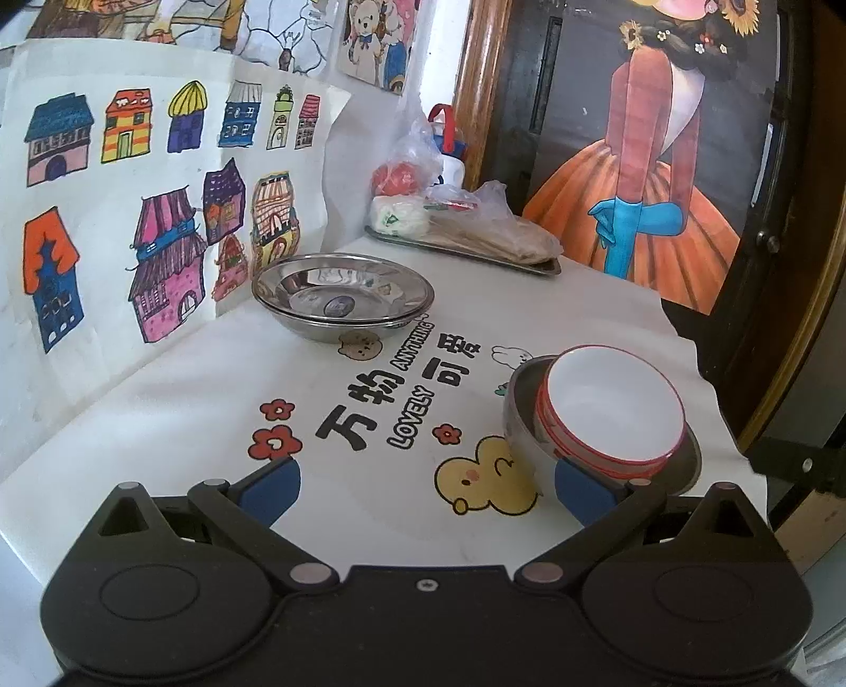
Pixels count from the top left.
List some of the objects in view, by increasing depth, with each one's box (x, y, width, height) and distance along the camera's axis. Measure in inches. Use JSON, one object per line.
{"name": "white bowl with red rim", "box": [535, 345, 150, 135], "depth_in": 8.2}
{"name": "teddy bear picture", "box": [338, 331, 45, 30], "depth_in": 12.8}
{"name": "stainless steel bowl", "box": [253, 254, 181, 71], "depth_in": 15.1}
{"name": "teddy bear picture", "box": [338, 0, 81, 94], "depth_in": 16.0}
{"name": "clear plastic bag", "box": [425, 181, 137, 83], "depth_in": 21.9}
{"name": "clear plastic bag", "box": [371, 96, 72, 101], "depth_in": 22.3}
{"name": "metal tray", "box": [364, 226, 198, 51], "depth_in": 22.9}
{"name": "woman in orange dress poster", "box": [523, 0, 235, 314], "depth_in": 32.9}

